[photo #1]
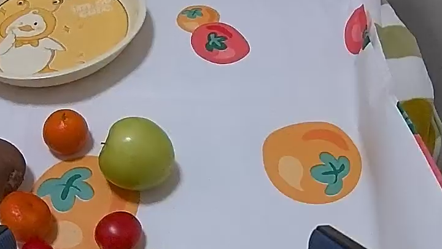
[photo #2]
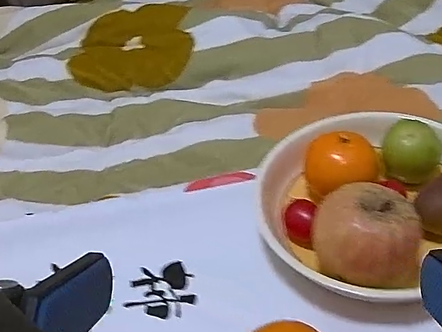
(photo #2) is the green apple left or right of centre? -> Right.
